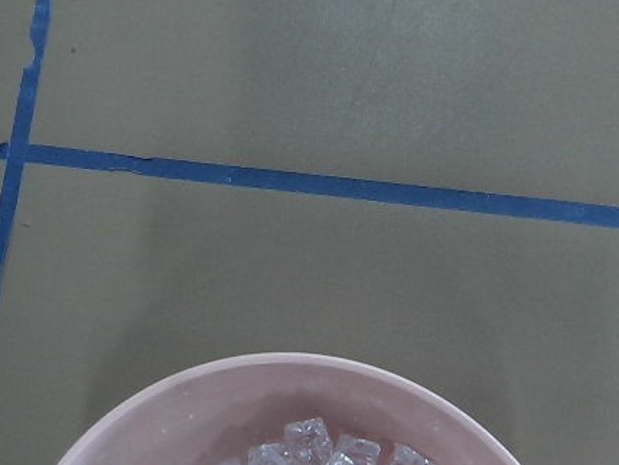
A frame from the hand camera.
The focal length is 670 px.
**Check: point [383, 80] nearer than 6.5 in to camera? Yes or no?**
No.

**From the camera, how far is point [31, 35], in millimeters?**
355 mm.

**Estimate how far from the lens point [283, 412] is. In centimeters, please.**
29.3 cm.

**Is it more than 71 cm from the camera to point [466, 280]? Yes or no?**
No.

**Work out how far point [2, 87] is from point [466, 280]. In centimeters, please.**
26.2 cm.

